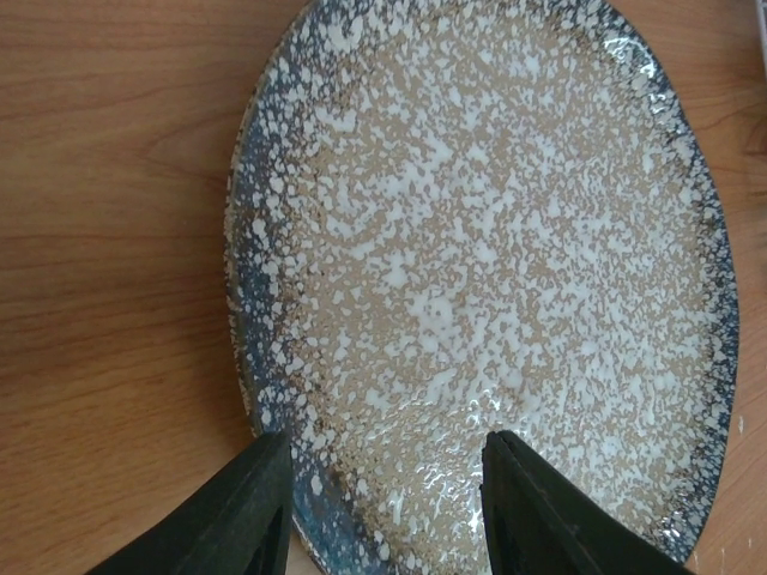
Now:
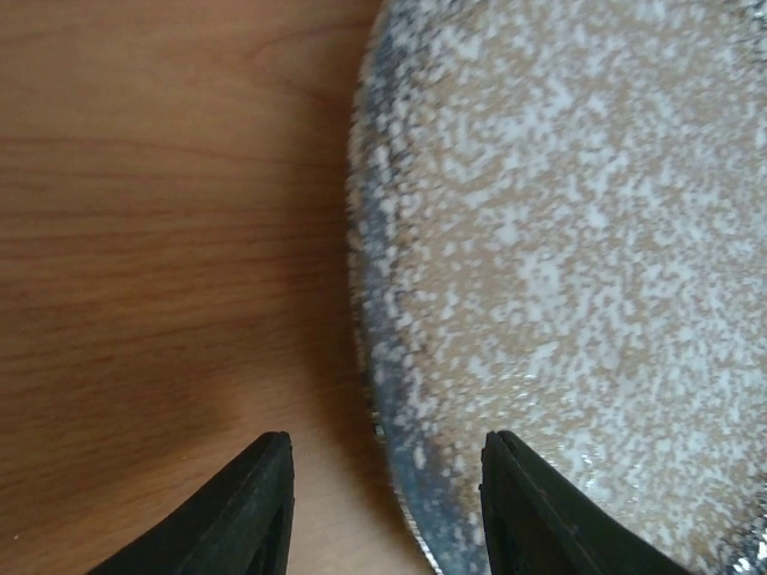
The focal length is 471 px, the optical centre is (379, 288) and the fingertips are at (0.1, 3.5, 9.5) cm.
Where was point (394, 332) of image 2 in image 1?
[284, 376]
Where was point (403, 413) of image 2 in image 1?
[296, 447]
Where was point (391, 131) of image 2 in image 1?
[267, 205]
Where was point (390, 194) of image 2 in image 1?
[271, 258]
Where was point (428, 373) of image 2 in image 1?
[324, 408]
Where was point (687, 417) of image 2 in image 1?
[598, 424]
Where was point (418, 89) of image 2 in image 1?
[294, 164]
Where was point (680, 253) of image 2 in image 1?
[575, 275]
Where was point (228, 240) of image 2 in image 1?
[133, 309]
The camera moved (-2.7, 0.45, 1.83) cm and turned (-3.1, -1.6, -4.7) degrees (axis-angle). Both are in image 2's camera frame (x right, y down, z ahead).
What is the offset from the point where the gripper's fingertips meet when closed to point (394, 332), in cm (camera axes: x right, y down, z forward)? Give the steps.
Match in image 1: (284, 376)
Lens distortion: small
Corrected for the turn = (284, 376) rotated by (3.1, 1.6, 4.7) degrees = (293, 342)
Disparity in x = 293 - 394 = -101 px
Pixels from centre = 293 - 379 = -86 px
Depth = (focal length × move right - pixels from centre × move ahead) / disparity = (471 × (-2.7) - (-86) × 1.83) / (-101) = (-1271.7 - (-157.38)) / (-101) = -1114.32 / (-101) = 11.0 cm
Right of the camera = (x - centre x) × depth / focal length = (394 - 379) × 11.0 / 471 = 0.4 cm
Down from the camera = (y - centre y) × depth / focal length = (332 - 288) × 11.0 / 471 = 1.0 cm
Offset = (right, down, depth) - fingertips = (0.4, 1.0, 11.0) - (0.1, 3.5, 9.5) = (0.3, -2.5, 1.5) cm
Would closing now pinch that exact spot? no
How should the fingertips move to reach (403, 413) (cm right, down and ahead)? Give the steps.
Match in image 1: (296, 447)
Lens distortion: small
Corrected for the turn = (296, 447) rotated by (3.1, 1.6, 4.7) degrees = (299, 412)
Disparity in x = 299 - 403 = -104 px
Pixels from centre = 299 - 379 = -80 px
Depth = (focal length × move right - pixels from centre × move ahead) / disparity = (471 × (-2.7) - (-80) × 1.83) / (-104) = (-1271.7 - (-146.4)) / (-104) = -1125.3 / (-104) = 10.8 cm
Right of the camera = (x - centre x) × depth / focal length = (403 - 379) × 10.8 / 471 = 0.6 cm
Down from the camera = (y - centre y) × depth / focal length = (413 - 288) × 10.8 / 471 = 2.9 cm
Offset = (right, down, depth) - fingertips = (0.6, 2.9, 10.8) - (0.1, 3.5, 9.5) = (0.5, -0.6, 1.3) cm
Would closing now pinch that exact spot? maybe
